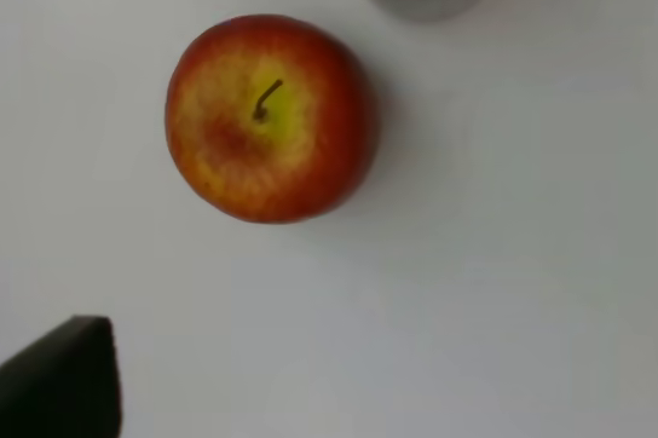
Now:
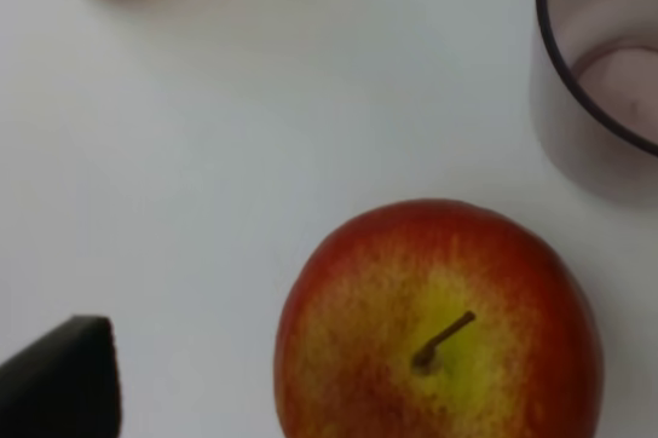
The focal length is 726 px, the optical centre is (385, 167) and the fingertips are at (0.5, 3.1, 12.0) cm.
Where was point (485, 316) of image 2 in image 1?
[293, 85]
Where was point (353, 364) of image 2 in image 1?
[213, 117]
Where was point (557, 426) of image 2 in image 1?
[335, 147]
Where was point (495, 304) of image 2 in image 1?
[299, 78]
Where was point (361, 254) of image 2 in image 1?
[215, 49]
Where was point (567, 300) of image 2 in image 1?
[347, 74]
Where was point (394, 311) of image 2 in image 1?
[239, 84]
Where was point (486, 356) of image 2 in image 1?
[294, 108]
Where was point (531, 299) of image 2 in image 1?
[322, 74]
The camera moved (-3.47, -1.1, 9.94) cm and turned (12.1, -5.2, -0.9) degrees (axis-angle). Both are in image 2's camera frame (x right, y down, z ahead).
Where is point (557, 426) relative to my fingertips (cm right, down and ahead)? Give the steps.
In image 1: (335, 147)
Lens distortion: small
Without the rotation = (335, 147) rotated by (-12.1, 5.2, 0.9) degrees = (400, 302)
Shift in x = 400 - 557 = -157 px
Pixels from centre = 400 - 385 = 15 px
Depth = (focal length * move right - pixels from centre * move ahead) / shift = (726 * (-3.47) - 15 * 9.94) / (-157) = (-2519.22 - 149.1) / (-157) = -2668.32 / (-157) = 17.0 cm
Right of the camera = (x - centre x) * depth / focal length = (557 - 385) * 17.0 / 726 = 4.0 cm
Down from the camera = (y - centre y) * depth / focal length = (426 - 167) * 17.0 / 726 = 6.1 cm
From the fingertips = (right, down, depth) - fingertips = (4.0, 6.1, 17.0) - (0.5, 3.1, 12.0) = (3.5, 3.0, 5.0) cm
Between the fingers? no
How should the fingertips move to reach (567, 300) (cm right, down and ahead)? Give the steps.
In image 1: (347, 74)
Lens distortion: small
Without the rotation = (347, 74) rotated by (-12.1, 5.2, 0.9) degrees = (413, 228)
Shift in x = 413 - 567 = -154 px
Pixels from centre = 413 - 385 = 28 px
Depth = (focal length * move right - pixels from centre * move ahead) / shift = (726 * (-3.47) - 28 * 9.94) / (-154) = (-2519.22 - 278.32) / (-154) = -2797.54 / (-154) = 18.2 cm
Right of the camera = (x - centre x) * depth / focal length = (567 - 385) * 18.2 / 726 = 4.6 cm
Down from the camera = (y - centre y) * depth / focal length = (300 - 167) * 18.2 / 726 = 3.3 cm
From the fingertips = (right, down, depth) - fingertips = (4.6, 3.3, 18.2) - (0.5, 3.1, 12.0) = (4.1, 0.2, 6.2) cm
Between the fingers? no
